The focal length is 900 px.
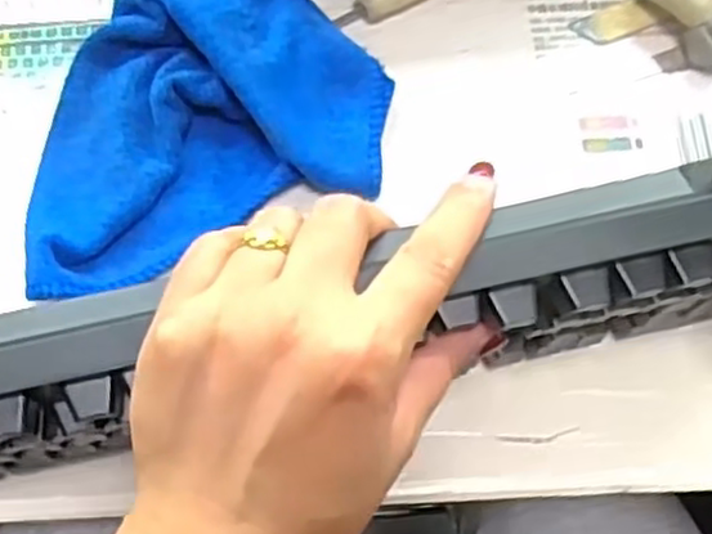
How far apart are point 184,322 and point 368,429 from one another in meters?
0.061

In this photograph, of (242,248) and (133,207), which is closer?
(242,248)

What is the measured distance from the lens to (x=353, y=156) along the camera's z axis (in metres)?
0.438

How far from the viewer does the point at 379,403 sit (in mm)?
254

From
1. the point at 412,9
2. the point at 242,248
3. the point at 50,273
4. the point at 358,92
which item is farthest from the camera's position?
the point at 412,9

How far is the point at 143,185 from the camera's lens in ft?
1.387

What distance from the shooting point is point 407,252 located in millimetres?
276

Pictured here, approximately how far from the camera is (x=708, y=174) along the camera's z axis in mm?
314

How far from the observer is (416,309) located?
0.266 metres

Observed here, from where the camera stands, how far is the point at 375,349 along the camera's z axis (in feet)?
0.829

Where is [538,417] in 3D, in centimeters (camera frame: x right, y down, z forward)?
(8.3, 6.9, 41.7)

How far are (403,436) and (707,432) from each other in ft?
0.683

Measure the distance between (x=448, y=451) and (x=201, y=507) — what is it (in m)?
0.178

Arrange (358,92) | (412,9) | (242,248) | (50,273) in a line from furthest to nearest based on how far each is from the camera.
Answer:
(412,9), (358,92), (50,273), (242,248)

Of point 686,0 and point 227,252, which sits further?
point 686,0

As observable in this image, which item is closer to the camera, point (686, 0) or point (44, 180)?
point (44, 180)

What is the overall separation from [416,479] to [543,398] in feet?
0.230

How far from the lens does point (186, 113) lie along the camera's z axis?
1.438 ft

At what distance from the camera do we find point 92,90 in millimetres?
449

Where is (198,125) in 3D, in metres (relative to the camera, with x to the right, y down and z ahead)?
(-0.079, -0.071, 0.449)

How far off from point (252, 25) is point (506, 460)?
0.785 feet

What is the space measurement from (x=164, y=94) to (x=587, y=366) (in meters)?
0.238

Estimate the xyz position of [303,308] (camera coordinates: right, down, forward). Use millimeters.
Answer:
(-15, 12, 258)
